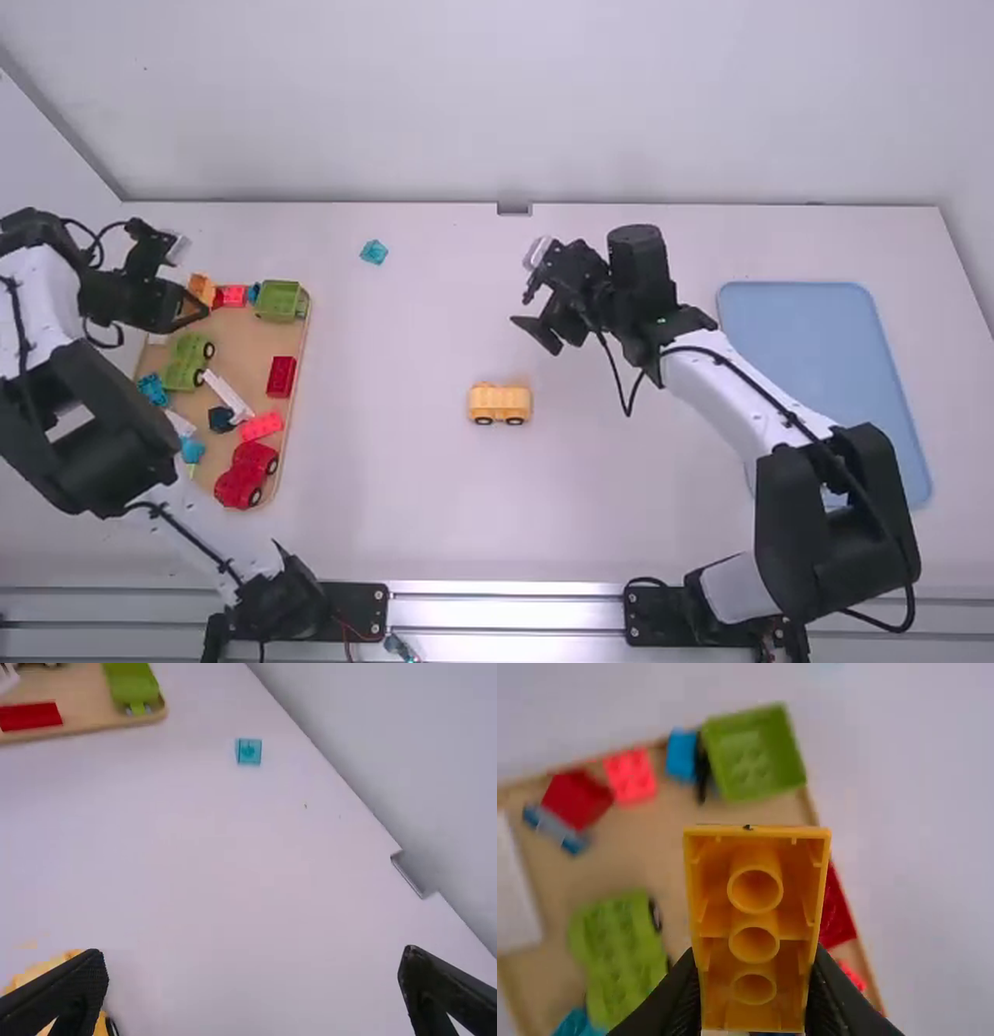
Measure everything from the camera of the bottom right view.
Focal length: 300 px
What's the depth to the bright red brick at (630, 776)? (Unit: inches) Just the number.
8.9

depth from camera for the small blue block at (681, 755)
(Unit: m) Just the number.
0.223

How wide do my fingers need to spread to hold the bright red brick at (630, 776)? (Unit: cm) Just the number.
3.4

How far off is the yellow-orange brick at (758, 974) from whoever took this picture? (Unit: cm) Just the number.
8.4

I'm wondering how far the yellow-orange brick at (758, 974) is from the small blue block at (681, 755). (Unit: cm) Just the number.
18.2

